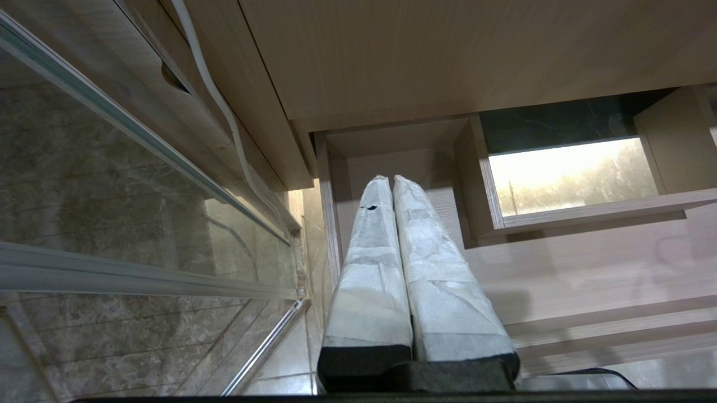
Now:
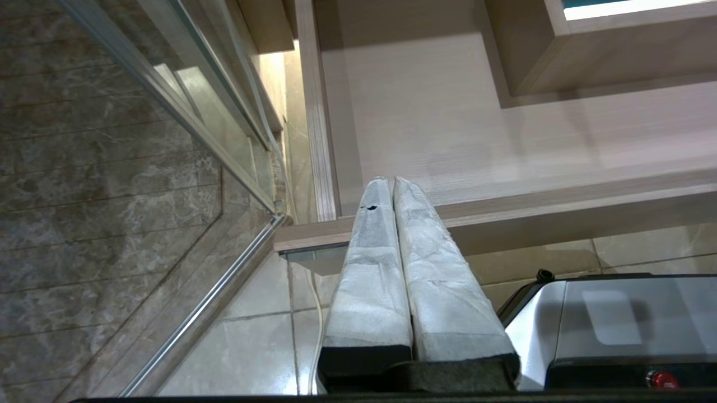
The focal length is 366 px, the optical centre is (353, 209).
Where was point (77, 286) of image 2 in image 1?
[145, 353]
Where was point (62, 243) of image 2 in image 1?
[131, 318]
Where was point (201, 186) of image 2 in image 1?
[240, 272]
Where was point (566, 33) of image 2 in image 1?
[501, 227]
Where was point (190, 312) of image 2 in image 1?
[234, 376]
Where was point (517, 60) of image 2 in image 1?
[477, 221]
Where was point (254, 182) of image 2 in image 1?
[286, 288]
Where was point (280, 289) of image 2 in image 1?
[302, 355]
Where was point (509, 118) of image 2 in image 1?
[470, 257]
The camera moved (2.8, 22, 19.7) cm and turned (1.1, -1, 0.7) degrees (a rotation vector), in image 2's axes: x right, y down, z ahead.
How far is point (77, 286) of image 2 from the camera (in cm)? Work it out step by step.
In image 1: (145, 353)
Lens distortion: small
Corrected for the turn = (145, 353) rotated by (-1.1, 1, -0.7) degrees = (154, 362)
Disparity in x = 154 − 77 = 77 px
Pixels from centre = 154 − 353 = -199 px
Depth = (focal length × move right − pixels from centre × move ahead) / disparity = (366 × 2.8 − (-199) × 19.7) / 77 = (1024.8 − (-3920.3)) / 77 = 4945.1 / 77 = 64.2 cm
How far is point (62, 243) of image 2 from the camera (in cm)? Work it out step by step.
In image 1: (131, 318)
Lens distortion: small
Corrected for the turn = (131, 318) rotated by (-1.1, 1, -0.7) degrees = (140, 327)
Disparity in y = 327 − 243 = 84 px
Pixels from centre = 327 − 209 = 118 px
Depth = (focal length × move down − pixels from centre × move ahead) / disparity = (366 × 22 − 118 × 19.7) / 84 = (8052 − 2324.6) / 84 = 5727.4 / 84 = 68.2 cm
